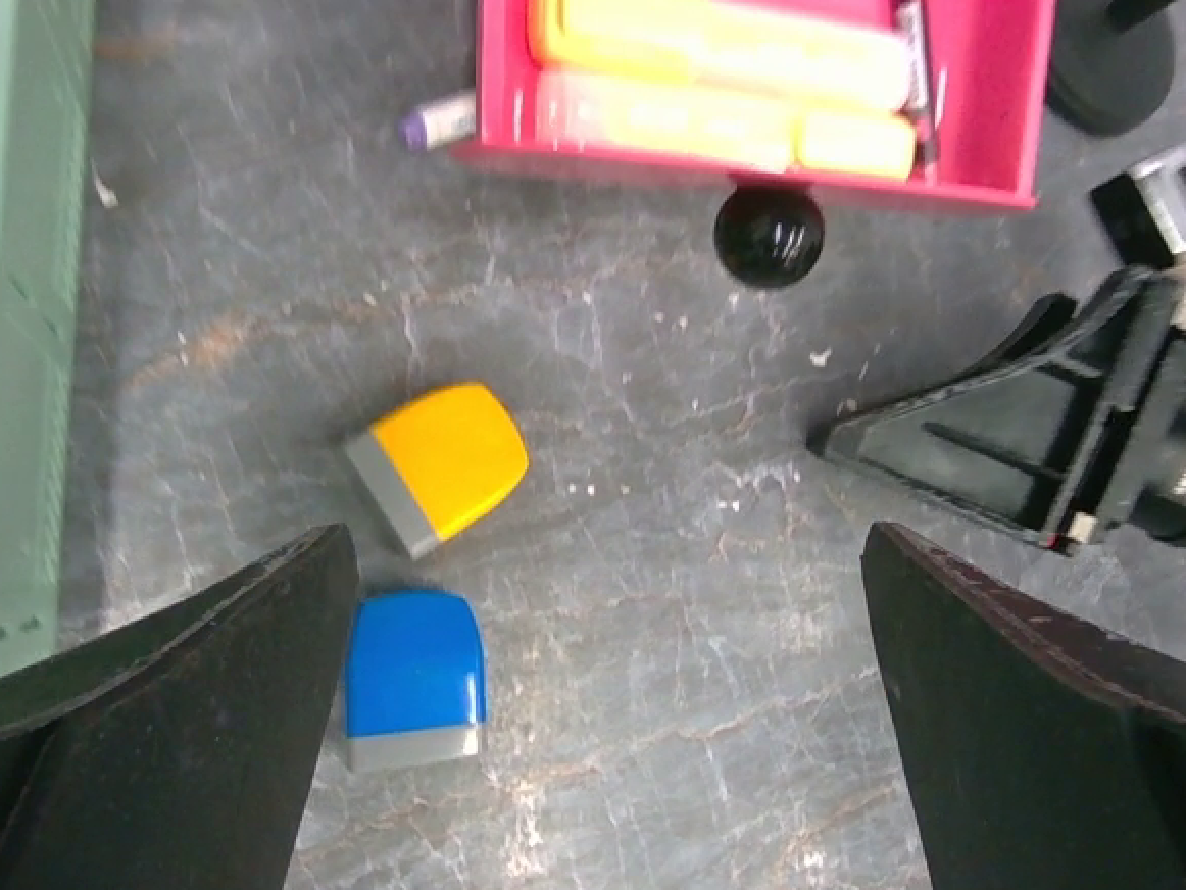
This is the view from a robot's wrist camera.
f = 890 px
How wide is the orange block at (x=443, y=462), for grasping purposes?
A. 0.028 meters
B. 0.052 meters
B
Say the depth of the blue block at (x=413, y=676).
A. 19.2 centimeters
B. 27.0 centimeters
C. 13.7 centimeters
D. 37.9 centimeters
B
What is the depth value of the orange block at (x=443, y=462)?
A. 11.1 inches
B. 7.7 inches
A
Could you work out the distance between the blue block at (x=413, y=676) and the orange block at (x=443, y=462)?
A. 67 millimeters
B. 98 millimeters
A
